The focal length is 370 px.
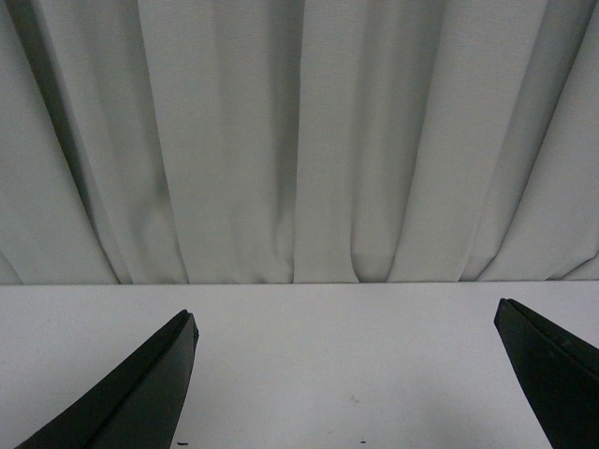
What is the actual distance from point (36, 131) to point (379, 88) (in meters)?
0.343

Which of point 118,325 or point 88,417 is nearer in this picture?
point 88,417

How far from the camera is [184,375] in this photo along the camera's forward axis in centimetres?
8.8

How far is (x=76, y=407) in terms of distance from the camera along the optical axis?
0.210 feet

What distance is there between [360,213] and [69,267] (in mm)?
387

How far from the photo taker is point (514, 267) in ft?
1.561

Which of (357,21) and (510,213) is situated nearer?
(357,21)

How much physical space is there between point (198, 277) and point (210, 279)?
0.049 ft

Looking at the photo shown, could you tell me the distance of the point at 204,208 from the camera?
0.412 m

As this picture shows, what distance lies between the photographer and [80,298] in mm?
491

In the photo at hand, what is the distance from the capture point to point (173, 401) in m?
0.083

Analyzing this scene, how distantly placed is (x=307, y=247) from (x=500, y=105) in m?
0.249

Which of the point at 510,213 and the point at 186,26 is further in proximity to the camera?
the point at 510,213

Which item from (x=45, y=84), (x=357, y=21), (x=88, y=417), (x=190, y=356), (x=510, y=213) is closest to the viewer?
(x=88, y=417)

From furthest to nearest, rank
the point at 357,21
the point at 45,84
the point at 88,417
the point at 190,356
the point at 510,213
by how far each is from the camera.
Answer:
the point at 510,213 → the point at 45,84 → the point at 357,21 → the point at 190,356 → the point at 88,417

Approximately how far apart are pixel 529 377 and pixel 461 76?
0.981 ft

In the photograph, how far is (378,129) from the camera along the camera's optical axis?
0.371 metres

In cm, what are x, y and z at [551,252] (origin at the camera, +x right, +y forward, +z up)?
(30.7, 45.0, -2.8)

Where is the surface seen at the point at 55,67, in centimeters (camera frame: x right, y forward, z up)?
(-22.6, 34.2, 15.0)

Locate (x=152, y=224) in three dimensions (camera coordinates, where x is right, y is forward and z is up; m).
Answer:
(-0.178, 0.447, 0.006)

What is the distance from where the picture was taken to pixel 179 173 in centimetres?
38.2

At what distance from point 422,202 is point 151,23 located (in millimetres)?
305

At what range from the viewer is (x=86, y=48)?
323mm
